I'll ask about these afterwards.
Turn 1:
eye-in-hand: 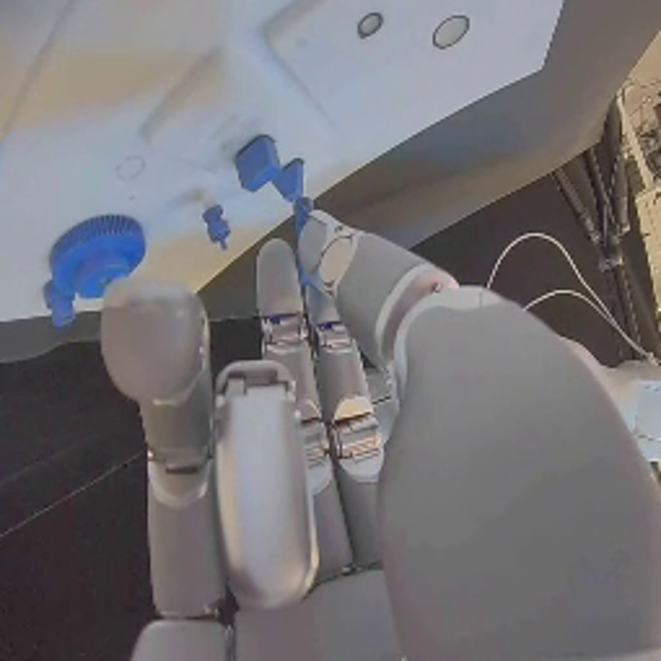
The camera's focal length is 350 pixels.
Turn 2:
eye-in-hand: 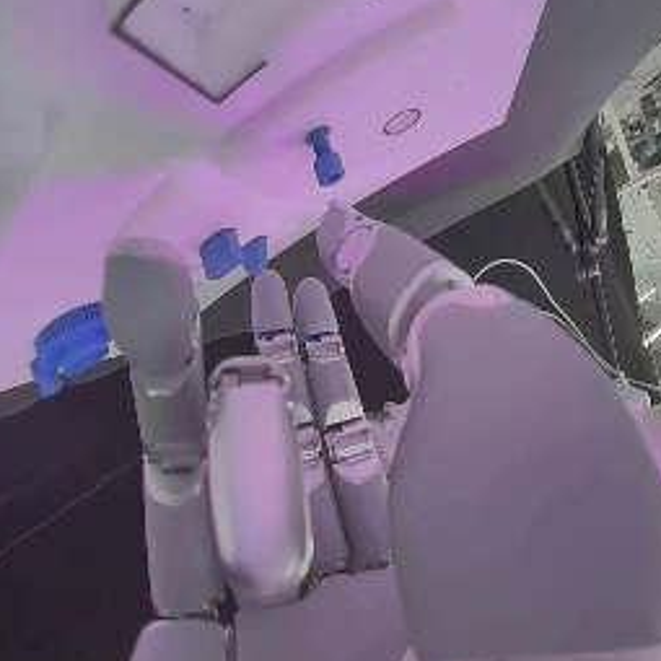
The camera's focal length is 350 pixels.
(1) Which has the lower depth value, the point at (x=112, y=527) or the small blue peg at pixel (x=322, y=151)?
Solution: The small blue peg at pixel (x=322, y=151) is nearer the lens.
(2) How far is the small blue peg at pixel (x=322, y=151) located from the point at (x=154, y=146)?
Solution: 6.9 centimetres or so.
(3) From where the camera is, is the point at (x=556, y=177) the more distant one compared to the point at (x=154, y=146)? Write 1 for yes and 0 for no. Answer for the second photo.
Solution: 1
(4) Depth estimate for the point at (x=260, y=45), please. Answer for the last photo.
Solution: Its depth is about 7.7 centimetres.
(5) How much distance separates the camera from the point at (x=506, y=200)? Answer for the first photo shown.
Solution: Looks like 57.7 centimetres.
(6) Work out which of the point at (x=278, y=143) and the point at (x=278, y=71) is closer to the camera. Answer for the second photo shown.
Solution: The point at (x=278, y=71) sits closer.
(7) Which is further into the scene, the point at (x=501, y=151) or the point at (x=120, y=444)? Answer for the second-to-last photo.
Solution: The more distant is the point at (x=120, y=444).
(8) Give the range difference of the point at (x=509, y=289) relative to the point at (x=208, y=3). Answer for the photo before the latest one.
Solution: Roughly 48.0 centimetres farther from the camera.
